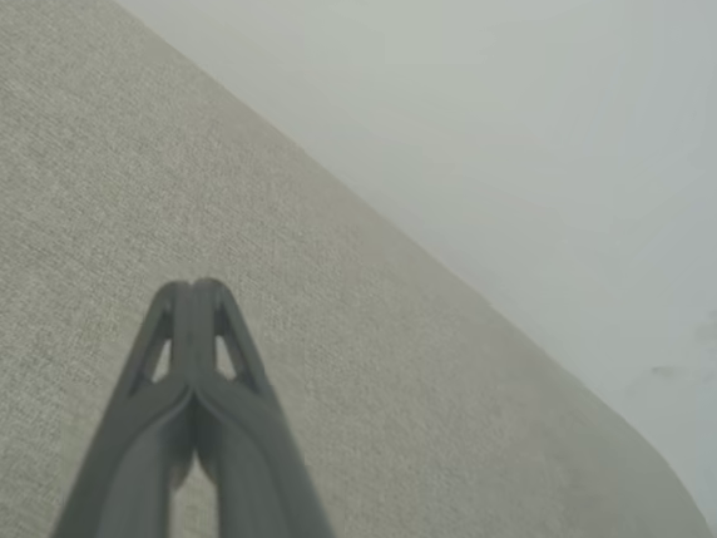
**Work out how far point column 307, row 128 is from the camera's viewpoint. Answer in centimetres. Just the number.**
66.9

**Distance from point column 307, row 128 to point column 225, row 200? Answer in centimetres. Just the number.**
36.2

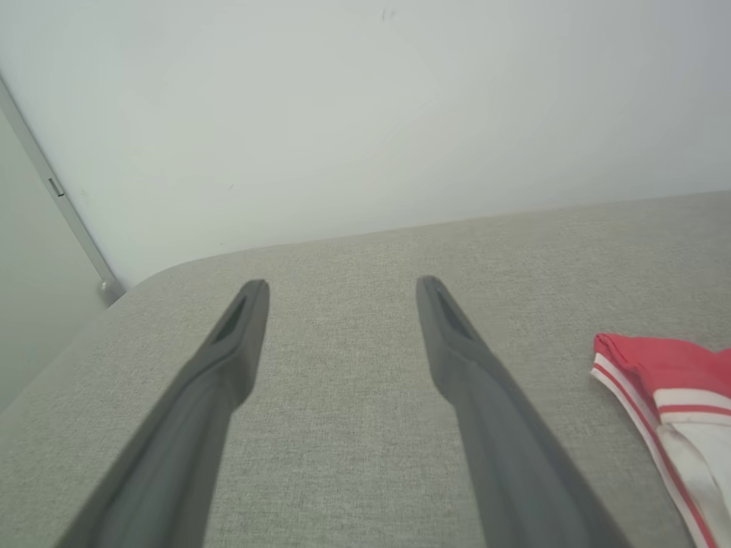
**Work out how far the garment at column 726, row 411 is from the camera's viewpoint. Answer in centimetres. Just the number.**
17.3

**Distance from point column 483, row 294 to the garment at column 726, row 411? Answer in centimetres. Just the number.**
17.2

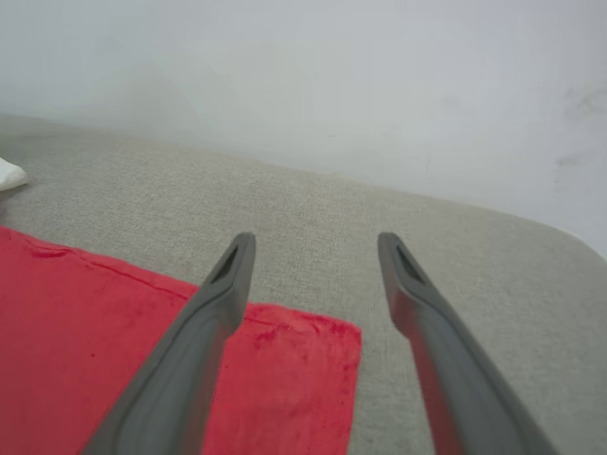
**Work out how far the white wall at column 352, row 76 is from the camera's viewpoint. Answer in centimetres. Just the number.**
44.7

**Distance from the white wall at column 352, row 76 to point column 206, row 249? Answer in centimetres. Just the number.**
34.7

